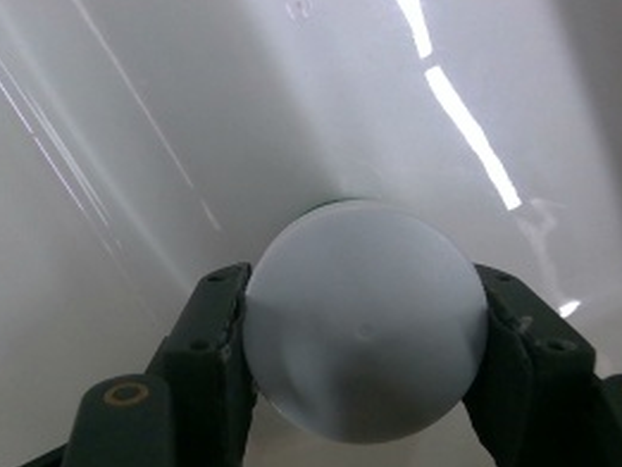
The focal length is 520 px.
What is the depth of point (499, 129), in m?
0.130
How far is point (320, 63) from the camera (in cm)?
12.6
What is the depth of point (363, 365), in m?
0.084
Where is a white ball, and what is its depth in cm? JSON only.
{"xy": [363, 318], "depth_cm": 8.3}
